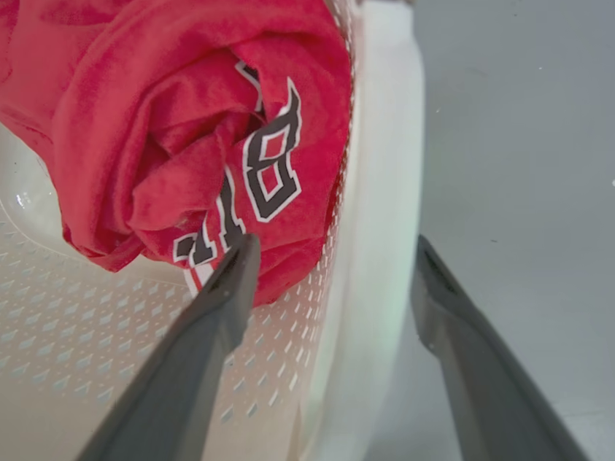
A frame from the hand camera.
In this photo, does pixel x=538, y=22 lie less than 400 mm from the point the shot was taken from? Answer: yes
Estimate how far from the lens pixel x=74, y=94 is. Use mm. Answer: 149 mm from the camera.
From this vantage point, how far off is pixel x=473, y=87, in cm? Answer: Roughly 19.7 cm.
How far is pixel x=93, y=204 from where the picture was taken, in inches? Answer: It's about 6.5 in away.
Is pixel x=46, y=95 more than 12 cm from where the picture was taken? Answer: yes
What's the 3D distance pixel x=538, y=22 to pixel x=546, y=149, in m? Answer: It's about 0.068 m.
